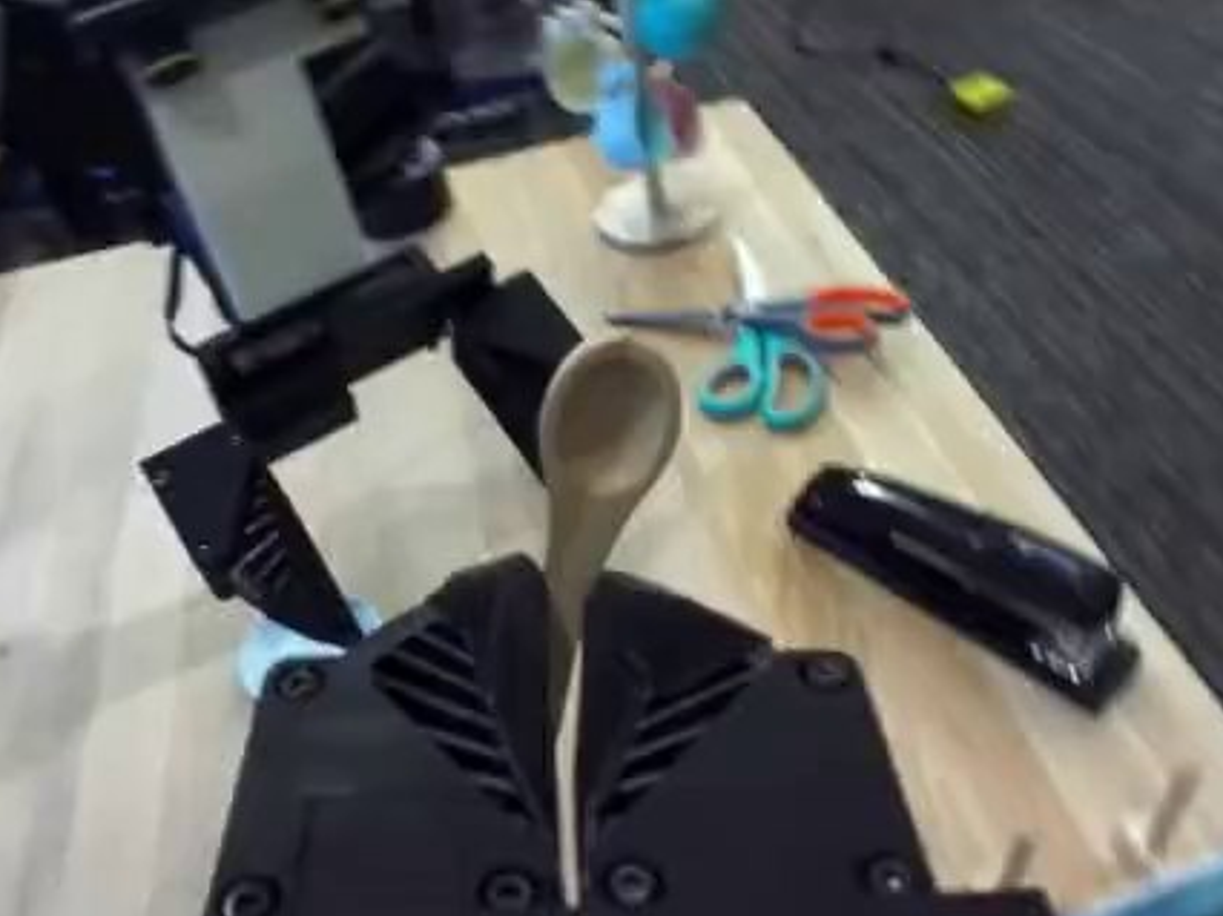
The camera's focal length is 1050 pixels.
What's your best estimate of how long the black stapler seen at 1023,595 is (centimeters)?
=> About 17.3 cm.
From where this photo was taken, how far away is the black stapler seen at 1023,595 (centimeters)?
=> 48.6 cm or so.
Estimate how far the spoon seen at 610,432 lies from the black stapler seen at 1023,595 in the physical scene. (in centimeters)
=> Straight line: 35.7 cm.
